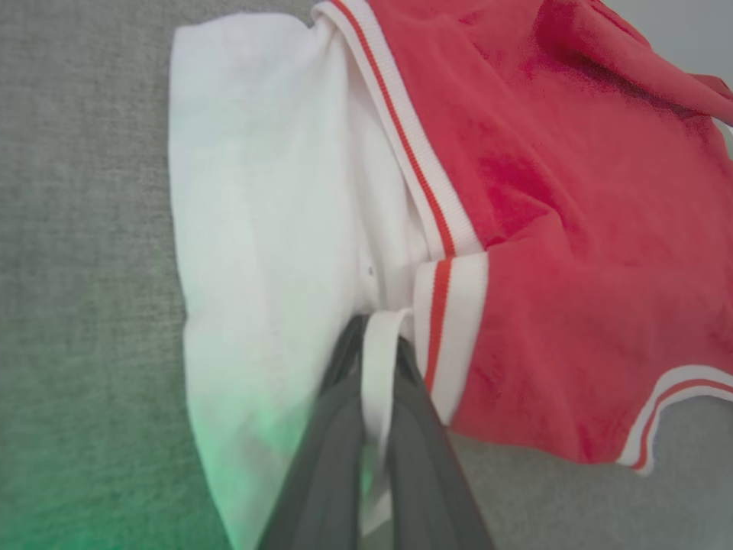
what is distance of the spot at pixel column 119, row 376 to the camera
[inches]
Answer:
~3 inches
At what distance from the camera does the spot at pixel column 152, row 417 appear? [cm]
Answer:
~8 centimetres
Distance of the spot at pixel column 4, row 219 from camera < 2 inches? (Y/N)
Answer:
N
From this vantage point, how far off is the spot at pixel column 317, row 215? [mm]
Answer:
~98 millimetres
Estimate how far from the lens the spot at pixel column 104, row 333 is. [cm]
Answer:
~8 centimetres
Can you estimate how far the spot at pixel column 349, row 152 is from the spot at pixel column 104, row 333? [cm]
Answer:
~7 centimetres
